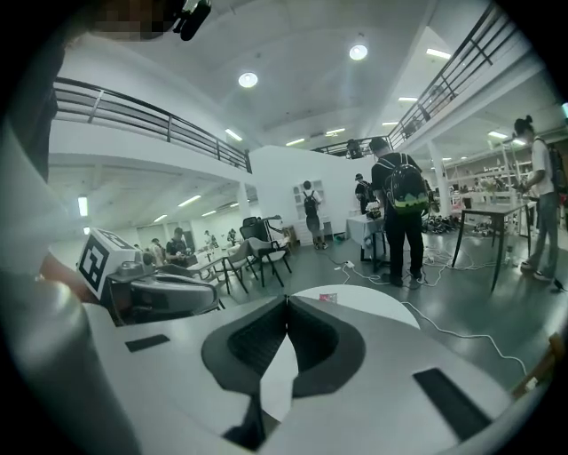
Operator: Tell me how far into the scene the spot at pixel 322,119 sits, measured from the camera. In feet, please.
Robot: 20.1
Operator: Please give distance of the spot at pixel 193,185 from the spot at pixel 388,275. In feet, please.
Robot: 16.6
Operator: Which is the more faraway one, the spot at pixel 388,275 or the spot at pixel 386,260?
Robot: spot at pixel 386,260
